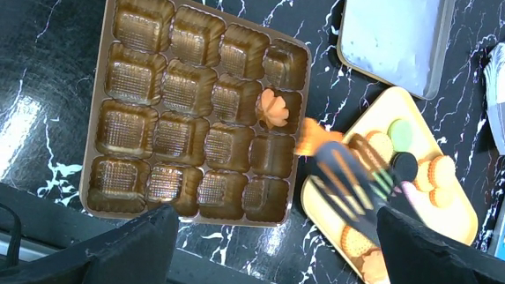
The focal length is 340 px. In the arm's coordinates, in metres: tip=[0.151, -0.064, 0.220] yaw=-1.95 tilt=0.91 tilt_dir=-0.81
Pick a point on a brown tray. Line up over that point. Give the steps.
Brown tray: at (177, 136)
Going straight down, the gripper lands at: (179, 178)
Offset right in the image ≈ -0.001 m
Offset up in the image ≈ 0.040 m
Image right, in the arm's axes = (cos(yaw), sin(yaw)) = (cos(-1.95), sin(-1.95)) = (-0.370, -0.929)
Image up, in the arm's axes = (-sin(yaw), cos(yaw)) = (0.929, -0.370)
Move = offset right · image right + offset up · image up = -0.001 · (-0.370, -0.929) + 0.040 · (0.929, -0.370) = (0.038, -0.014) m
New position = tip + move = (0.151, -0.064) + (0.038, -0.014) = (0.189, -0.078) m
Distance to move = √(0.038² + (-0.014)²) = 0.040 m
Lined up before moving (within 0.02 m)? 0.040 ≥ 0.02, so no
